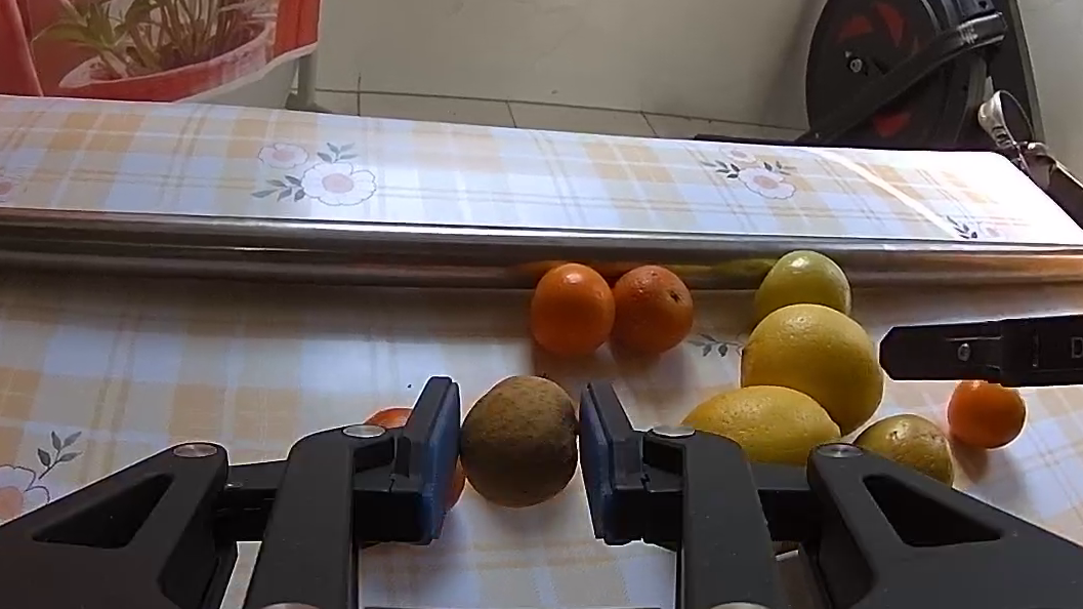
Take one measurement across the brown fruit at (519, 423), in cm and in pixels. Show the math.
Physical span ≈ 2.5 cm
Edge pixels: (519, 375), (519, 508)
Span in the image = 508 - 375 = 133 px
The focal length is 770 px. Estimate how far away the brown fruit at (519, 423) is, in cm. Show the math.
Depth = focal length * physical span / span in the image = 770 * 2.5 / 133 = 14.5 cm
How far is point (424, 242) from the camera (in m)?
0.33
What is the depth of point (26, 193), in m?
0.34
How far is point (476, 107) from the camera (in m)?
1.52
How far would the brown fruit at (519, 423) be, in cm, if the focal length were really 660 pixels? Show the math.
Depth = focal length * physical span / span in the image = 660 * 2.5 / 133 = 12.4 cm
